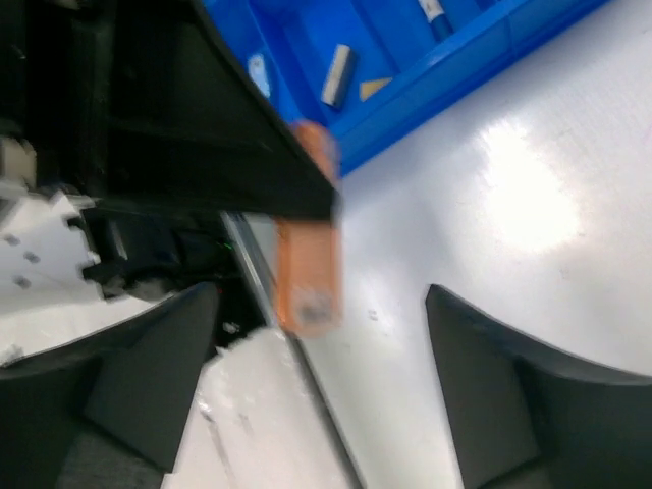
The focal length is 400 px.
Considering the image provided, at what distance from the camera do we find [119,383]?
3.35 inches

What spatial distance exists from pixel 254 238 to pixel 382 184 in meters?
0.157

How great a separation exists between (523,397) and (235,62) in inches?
4.60

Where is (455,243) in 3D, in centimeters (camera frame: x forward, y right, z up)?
(33.2, 10.0, -0.2)

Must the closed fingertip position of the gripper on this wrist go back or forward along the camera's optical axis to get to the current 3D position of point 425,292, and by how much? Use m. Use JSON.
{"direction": "forward", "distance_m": 0.194}

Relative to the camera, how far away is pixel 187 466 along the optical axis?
47.6cm

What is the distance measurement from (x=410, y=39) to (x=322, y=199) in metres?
0.269

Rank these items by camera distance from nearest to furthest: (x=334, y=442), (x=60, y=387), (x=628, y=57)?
(x=60, y=387) < (x=628, y=57) < (x=334, y=442)

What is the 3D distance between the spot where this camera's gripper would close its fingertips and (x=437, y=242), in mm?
212

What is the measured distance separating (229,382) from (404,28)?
398mm

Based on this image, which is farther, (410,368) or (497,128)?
(410,368)

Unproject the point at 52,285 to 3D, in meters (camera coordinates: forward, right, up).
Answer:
(0.299, -0.214, -0.033)

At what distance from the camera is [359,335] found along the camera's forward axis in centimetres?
37.2

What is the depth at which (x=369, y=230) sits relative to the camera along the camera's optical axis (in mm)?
369

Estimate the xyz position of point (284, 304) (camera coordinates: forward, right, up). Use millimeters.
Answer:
(160, -20, -25)

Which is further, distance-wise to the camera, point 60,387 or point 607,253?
point 607,253

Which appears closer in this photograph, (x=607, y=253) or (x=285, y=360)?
(x=607, y=253)

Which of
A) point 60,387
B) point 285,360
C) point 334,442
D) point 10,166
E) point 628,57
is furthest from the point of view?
point 285,360

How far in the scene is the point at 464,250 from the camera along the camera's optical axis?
329 mm

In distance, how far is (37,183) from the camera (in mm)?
103

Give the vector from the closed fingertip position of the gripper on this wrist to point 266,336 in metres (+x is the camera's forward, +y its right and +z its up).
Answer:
(0.268, -0.066, -0.080)

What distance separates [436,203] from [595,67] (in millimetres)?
149

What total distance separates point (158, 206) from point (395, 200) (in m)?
0.258

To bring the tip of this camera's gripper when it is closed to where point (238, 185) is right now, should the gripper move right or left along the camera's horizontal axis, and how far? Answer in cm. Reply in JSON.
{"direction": "left", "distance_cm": 2.7}

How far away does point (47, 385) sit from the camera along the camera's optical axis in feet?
0.209

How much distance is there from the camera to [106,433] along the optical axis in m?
0.080

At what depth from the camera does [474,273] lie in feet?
1.063
